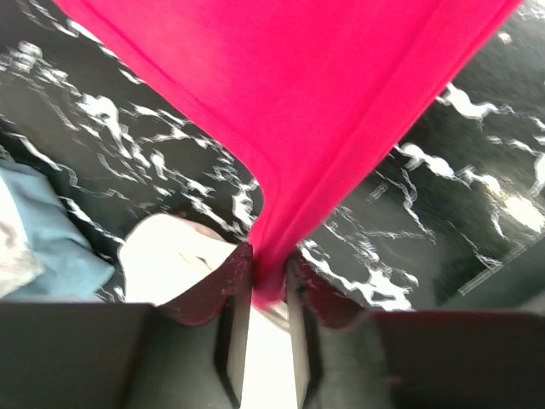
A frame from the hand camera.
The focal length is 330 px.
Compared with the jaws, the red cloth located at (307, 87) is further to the right in the image.
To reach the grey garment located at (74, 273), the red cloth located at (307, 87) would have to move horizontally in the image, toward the left.
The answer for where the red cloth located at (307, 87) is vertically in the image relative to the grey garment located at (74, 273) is up.
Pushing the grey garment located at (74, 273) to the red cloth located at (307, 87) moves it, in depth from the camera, closer
